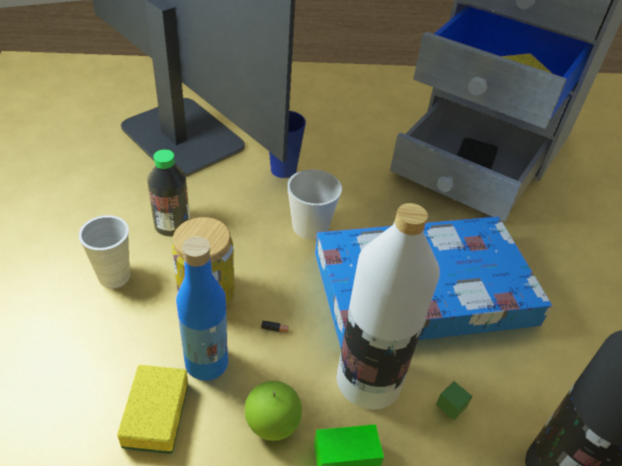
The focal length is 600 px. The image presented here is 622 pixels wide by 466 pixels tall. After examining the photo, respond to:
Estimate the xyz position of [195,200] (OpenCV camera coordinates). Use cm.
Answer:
(-20.4, -5.7, 105.2)

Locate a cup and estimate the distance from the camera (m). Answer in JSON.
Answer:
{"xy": [110, 258], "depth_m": 0.845}

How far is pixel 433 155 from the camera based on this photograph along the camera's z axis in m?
1.059

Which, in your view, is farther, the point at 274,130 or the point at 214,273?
the point at 274,130

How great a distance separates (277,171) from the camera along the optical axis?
3.612 ft

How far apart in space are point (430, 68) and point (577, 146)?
0.440 meters

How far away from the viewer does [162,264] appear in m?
0.944

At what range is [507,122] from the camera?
1.123 m

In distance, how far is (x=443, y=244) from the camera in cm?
95.1

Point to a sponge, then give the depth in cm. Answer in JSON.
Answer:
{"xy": [153, 409], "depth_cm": 73.6}

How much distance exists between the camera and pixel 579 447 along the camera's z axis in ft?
2.140

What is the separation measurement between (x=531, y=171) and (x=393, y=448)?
1.853 feet

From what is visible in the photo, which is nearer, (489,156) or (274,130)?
(274,130)

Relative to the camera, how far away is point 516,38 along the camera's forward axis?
1077 millimetres

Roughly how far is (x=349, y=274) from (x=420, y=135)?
40.4 centimetres

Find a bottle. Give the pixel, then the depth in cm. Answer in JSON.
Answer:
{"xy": [388, 311], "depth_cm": 65.1}

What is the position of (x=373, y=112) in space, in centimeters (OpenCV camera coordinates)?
(13.2, -25.7, 128.5)

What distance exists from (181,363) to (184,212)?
0.260 m

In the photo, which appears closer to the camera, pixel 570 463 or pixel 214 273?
pixel 570 463

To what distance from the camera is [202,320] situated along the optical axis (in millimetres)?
711
